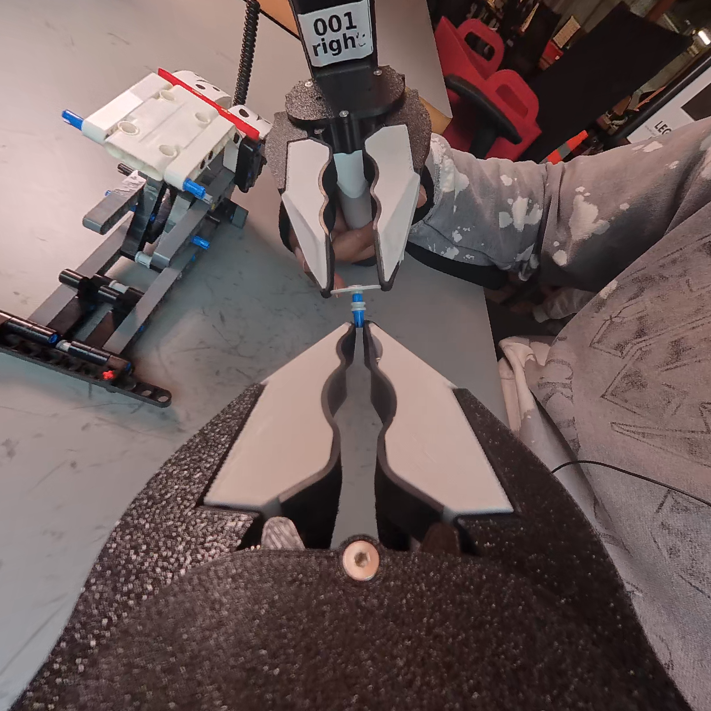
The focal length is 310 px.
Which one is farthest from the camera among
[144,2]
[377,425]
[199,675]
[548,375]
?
[144,2]

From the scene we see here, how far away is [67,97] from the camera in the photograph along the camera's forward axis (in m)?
0.233

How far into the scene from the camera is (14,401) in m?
0.140

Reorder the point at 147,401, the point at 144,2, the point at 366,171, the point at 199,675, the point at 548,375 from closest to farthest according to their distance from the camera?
the point at 199,675
the point at 147,401
the point at 366,171
the point at 548,375
the point at 144,2

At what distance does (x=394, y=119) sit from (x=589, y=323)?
0.236 meters

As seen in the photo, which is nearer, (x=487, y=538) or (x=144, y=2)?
(x=487, y=538)

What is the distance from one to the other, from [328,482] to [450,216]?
1.045ft

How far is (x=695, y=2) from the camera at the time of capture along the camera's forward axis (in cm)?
388.7

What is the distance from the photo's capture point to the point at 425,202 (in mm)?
186

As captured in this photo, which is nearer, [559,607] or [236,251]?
[559,607]

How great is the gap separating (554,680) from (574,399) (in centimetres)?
25.9

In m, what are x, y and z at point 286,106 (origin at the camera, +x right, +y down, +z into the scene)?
(-0.042, -0.151, 0.191)

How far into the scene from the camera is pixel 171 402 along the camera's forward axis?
0.169 metres

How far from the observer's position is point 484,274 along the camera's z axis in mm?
379

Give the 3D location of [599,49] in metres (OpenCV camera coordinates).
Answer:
(0.702, -0.881, 0.896)

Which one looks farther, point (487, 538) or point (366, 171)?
point (366, 171)

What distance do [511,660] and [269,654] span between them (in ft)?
0.106

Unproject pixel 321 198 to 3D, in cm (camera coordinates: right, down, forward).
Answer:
(-1.7, -8.1, 16.1)

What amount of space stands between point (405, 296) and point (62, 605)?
0.292m

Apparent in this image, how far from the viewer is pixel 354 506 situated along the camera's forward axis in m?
0.187

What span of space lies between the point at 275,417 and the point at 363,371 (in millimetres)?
157

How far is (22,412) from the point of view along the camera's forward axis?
140 millimetres

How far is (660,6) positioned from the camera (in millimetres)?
3987
